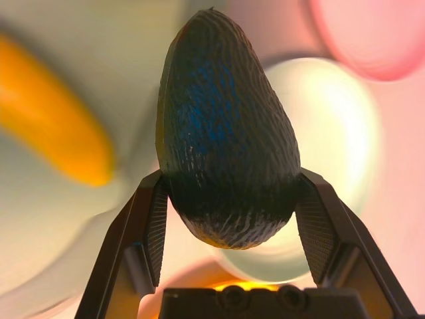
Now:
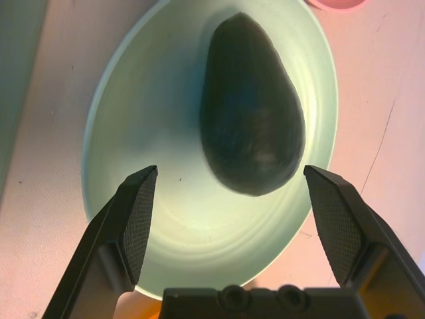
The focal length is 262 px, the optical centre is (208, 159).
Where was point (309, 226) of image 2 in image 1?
hidden
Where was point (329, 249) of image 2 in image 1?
on the gripper
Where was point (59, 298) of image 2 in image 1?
on the gripper
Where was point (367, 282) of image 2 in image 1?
on the gripper
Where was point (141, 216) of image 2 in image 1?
on the gripper
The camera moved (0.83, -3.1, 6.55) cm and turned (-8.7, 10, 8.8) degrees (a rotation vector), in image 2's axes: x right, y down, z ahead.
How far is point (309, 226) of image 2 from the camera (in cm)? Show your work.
Same point in image 1: hidden, so can't triangulate
Depth by eye: about 25.8 cm
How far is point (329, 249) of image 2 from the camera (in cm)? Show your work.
Same point in image 1: it moves with the camera, so can't triangulate
Depth by eye: about 10.1 cm
